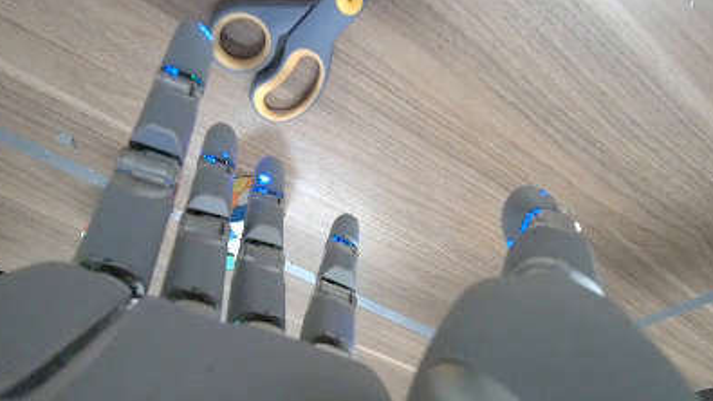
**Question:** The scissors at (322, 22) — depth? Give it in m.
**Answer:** Maybe 0.268 m.

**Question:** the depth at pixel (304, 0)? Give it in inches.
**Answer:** 10.5 in, roughly.

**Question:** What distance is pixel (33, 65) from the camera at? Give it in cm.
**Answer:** I'd estimate 31.3 cm.

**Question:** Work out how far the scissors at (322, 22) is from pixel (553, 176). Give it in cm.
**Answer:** About 22.7 cm.

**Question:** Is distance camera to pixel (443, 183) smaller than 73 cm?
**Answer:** Yes.

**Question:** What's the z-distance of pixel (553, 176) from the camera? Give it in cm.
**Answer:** 35.3 cm or so.

